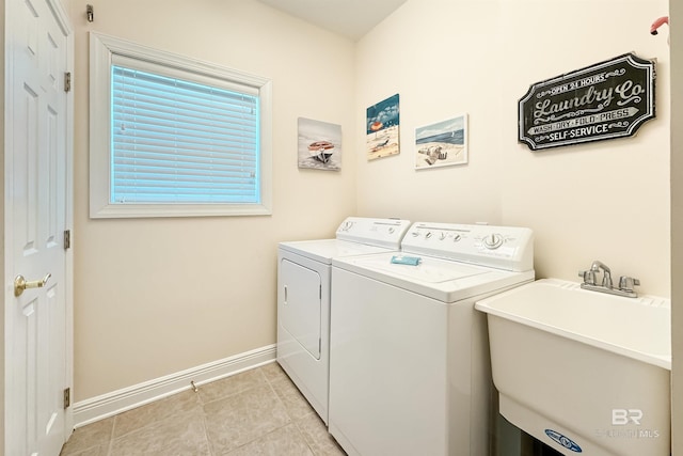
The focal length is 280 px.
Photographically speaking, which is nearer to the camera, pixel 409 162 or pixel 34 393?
pixel 34 393

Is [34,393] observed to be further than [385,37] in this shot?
No

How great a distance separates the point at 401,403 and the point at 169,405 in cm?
154

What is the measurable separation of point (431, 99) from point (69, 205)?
2285 mm

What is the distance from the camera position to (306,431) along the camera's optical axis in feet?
5.09

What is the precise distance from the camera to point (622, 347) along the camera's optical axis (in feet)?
2.25

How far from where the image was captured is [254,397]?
1.83 metres

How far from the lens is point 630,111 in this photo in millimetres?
1125

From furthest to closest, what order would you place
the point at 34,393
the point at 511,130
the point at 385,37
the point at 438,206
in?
the point at 385,37
the point at 438,206
the point at 511,130
the point at 34,393

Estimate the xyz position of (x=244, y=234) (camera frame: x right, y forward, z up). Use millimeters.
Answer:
(-734, 2125, -49)

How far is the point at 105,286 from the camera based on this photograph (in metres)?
1.67

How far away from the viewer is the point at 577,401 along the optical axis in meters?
0.78

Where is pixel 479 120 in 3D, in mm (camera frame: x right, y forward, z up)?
(837, 1694, 653)

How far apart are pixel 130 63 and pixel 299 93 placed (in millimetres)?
1137

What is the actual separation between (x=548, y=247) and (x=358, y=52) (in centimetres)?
232

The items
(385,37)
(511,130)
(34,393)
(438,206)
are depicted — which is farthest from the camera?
(385,37)

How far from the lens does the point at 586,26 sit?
1246mm

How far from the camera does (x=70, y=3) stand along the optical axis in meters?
1.52

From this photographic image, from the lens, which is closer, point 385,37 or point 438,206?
point 438,206

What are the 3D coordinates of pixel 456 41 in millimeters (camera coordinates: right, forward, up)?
(743, 1812, 1209)

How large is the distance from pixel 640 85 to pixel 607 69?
0.48ft

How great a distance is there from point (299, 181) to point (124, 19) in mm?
1450

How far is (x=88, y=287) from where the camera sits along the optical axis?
1.62m
